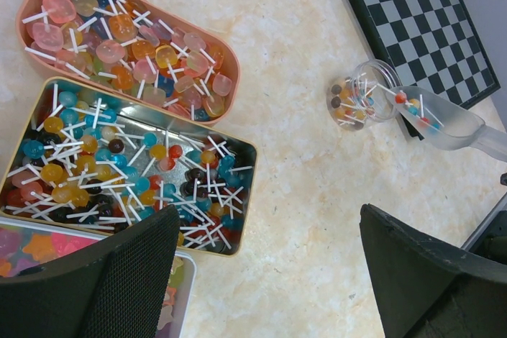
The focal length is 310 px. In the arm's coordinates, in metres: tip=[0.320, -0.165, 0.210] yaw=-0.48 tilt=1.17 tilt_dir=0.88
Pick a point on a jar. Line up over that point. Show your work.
Jar: pixel (360, 108)
Going straight down, the gripper lands at: (191, 233)
Offset right in the image ≈ 0.221 m
Offset up in the image ≈ 0.176 m
Image right, in the arm's axes = (cos(yaw), sin(yaw)) = (cos(-0.48), sin(-0.48)) = (0.887, -0.462)
Image up, in the arm's axes = (-sin(yaw), cos(yaw)) = (0.462, 0.887)
Move = offset right * image right + offset up * image up = 0.221 * (0.887, -0.462) + 0.176 * (0.462, 0.887) = (0.277, 0.054) m
New position = tip + move = (0.320, -0.165) + (0.277, 0.054) = (0.597, -0.111) m
Distance to move = sqrt(0.277^2 + 0.054^2) = 0.282 m
Already lined up (within 0.02 m)? 0.282 >= 0.02, so no
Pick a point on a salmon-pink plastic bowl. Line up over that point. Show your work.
Salmon-pink plastic bowl: pixel (49, 71)
Going straight down, the gripper lands at: (191, 233)
Offset right in the image ≈ -0.130 m
Offset up in the image ≈ 0.125 m
Image right, in the arm's axes = (cos(yaw), sin(yaw)) = (cos(-0.48), sin(-0.48)) = (0.887, -0.462)
Image up, in the arm's axes = (-sin(yaw), cos(yaw)) = (0.462, 0.887)
Move = offset right * image right + offset up * image up = -0.130 * (0.887, -0.462) + 0.125 * (0.462, 0.887) = (-0.058, 0.171) m
New position = tip + move = (0.320, -0.165) + (-0.058, 0.171) = (0.262, 0.006) m
Distance to move = sqrt((-0.058)^2 + 0.171^2) = 0.181 m
Already lined up (within 0.02 m)? 0.181 >= 0.02, so no
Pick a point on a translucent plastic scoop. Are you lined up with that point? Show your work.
Translucent plastic scoop: pixel (451, 127)
Going straight down, the gripper lands at: (191, 233)
Offset right in the image ≈ 0.276 m
Offset up in the image ≈ 0.124 m
Image right, in the arm's axes = (cos(yaw), sin(yaw)) = (cos(-0.48), sin(-0.48)) = (0.887, -0.462)
Image up, in the arm's axes = (-sin(yaw), cos(yaw)) = (0.462, 0.887)
Move = offset right * image right + offset up * image up = 0.276 * (0.887, -0.462) + 0.124 * (0.462, 0.887) = (0.302, -0.018) m
New position = tip + move = (0.320, -0.165) + (0.302, -0.018) = (0.622, -0.183) m
Distance to move = sqrt(0.302^2 + (-0.018)^2) = 0.303 m
Lined up (within 0.02 m)? 0.303 >= 0.02, so no
